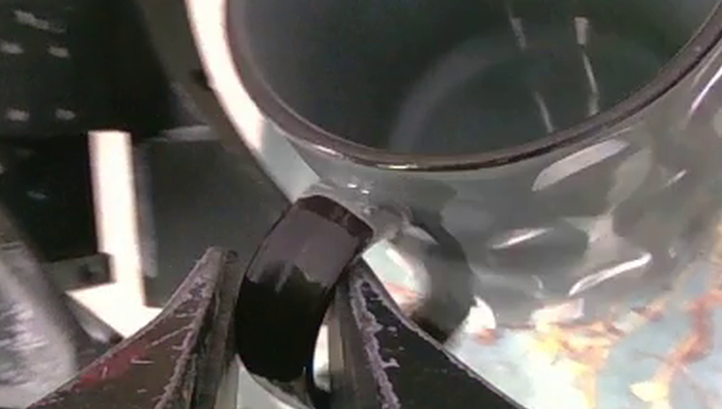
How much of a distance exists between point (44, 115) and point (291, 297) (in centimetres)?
12.3

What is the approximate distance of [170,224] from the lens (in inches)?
8.63

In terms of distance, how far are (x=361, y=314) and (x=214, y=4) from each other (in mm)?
268

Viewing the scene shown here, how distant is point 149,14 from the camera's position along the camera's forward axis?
22.2 cm

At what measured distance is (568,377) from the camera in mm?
264

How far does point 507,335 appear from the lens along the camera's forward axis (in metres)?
0.275

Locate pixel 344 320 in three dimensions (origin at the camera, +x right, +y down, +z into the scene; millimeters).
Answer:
(-2, 15, 112)

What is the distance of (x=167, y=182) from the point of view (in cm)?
21.8

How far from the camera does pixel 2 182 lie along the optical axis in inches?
8.19

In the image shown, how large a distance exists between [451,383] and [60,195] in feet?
0.558

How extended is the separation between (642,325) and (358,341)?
16.9 centimetres

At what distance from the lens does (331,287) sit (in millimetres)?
121

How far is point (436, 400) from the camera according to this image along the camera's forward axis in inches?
3.26

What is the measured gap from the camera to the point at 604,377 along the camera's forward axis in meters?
0.258

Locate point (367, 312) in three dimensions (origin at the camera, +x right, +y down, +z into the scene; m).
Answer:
(0.001, 0.014, 0.109)

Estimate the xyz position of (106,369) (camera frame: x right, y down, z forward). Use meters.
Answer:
(-0.028, 0.018, 0.091)

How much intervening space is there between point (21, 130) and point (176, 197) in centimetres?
4.3

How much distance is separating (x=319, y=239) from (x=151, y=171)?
4.38 inches
